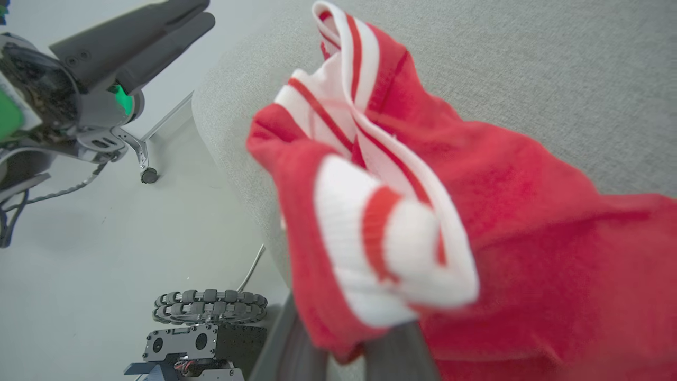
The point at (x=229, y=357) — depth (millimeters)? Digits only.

394

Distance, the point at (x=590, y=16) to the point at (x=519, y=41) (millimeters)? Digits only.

45

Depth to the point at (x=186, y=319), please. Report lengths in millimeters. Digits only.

397

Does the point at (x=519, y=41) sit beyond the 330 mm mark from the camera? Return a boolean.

False

